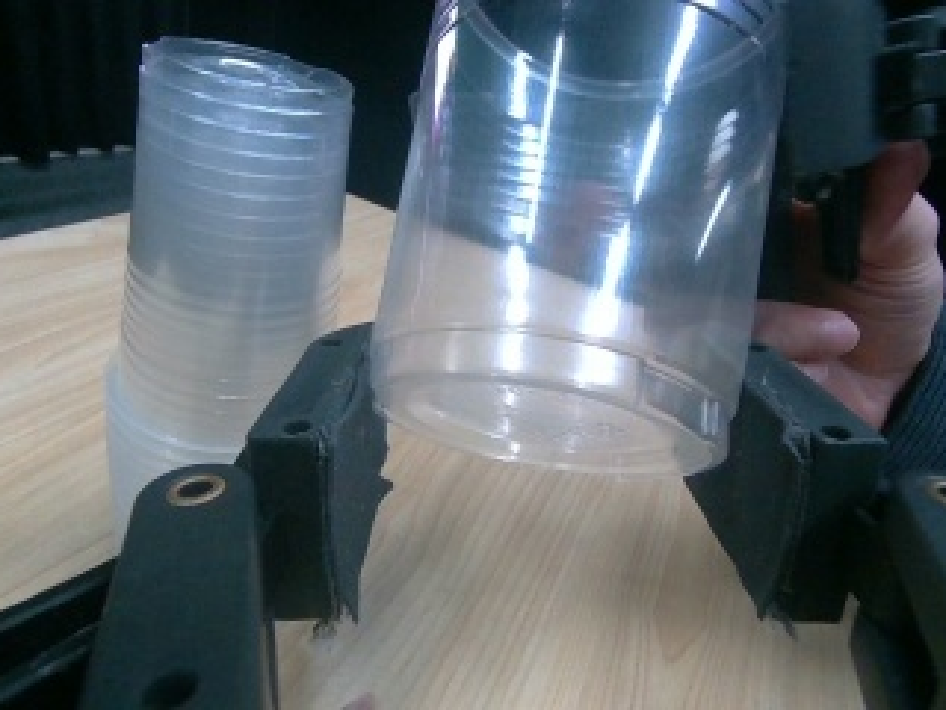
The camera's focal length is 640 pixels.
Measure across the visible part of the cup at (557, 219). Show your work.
Actual size ≈ 4.8 cm
Edges: (404, 199), (758, 247)
Apparent size = √((758 - 404)² + (247 - 199)²) = 357 px
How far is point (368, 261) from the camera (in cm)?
54.0
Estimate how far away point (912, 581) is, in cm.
6.3
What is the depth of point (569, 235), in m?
0.08
